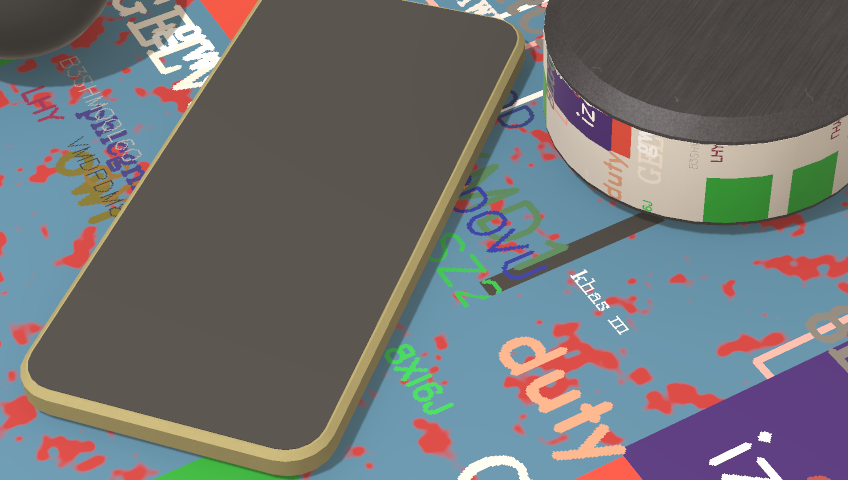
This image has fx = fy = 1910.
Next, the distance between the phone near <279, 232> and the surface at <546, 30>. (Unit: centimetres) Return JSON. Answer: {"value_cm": 8.2}
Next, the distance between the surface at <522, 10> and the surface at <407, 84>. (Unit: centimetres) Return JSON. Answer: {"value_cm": 5.0}
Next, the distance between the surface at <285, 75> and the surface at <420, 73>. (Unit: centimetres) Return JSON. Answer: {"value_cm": 3.5}
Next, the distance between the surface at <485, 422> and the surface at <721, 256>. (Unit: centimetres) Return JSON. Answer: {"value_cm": 7.5}
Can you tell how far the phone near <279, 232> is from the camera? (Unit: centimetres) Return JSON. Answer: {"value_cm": 45.4}
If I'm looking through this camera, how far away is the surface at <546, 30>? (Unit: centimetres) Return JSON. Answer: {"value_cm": 46.7}
